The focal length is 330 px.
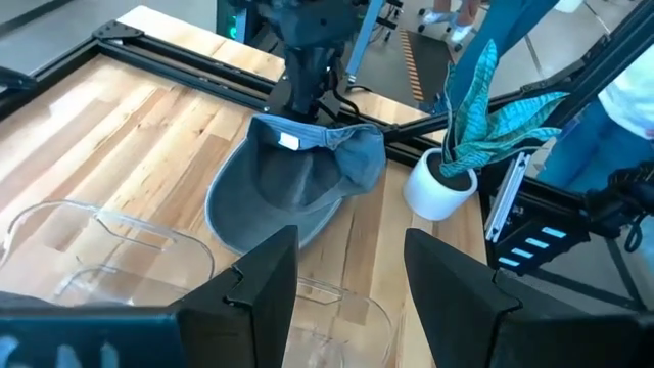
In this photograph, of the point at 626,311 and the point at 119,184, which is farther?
the point at 626,311

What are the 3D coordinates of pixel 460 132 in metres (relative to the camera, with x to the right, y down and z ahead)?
(0.186, -0.077, 0.468)

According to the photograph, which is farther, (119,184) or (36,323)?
(119,184)

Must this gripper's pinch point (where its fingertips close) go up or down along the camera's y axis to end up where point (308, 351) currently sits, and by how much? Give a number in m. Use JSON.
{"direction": "down", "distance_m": 0.166}

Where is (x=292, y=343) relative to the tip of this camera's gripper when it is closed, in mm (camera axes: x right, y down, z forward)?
(-51, 158, 261)

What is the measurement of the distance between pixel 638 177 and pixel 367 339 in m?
0.56

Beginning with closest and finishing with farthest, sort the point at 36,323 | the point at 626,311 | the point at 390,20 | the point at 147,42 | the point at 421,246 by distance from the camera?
the point at 36,323 → the point at 421,246 → the point at 147,42 → the point at 626,311 → the point at 390,20

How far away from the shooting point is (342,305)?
41.4cm

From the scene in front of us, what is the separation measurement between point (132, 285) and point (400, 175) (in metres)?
0.43

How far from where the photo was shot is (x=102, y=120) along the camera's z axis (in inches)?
19.13

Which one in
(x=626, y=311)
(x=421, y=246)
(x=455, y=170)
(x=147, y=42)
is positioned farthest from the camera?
(x=626, y=311)

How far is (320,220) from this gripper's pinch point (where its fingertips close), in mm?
327

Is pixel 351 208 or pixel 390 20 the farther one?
pixel 390 20

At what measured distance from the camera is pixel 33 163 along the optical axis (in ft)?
1.36

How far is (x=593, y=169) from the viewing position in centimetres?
99.0

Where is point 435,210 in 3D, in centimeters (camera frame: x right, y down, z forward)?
(16.8, 3.7, 52.1)

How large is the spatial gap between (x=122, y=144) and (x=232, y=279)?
49.4cm

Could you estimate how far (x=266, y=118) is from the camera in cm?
44.7

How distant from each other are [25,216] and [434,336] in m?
0.47

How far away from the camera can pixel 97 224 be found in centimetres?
39.2

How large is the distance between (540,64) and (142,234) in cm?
363.4

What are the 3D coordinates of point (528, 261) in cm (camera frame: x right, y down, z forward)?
(43.2, 16.2, 71.0)

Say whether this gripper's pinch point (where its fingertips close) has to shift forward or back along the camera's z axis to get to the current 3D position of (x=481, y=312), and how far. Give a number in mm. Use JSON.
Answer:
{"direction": "back", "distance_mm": 45}

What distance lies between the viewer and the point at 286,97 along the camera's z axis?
0.59 m

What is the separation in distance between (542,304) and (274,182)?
1.445 ft

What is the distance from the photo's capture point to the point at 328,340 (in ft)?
1.26

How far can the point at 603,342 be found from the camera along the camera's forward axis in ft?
0.13
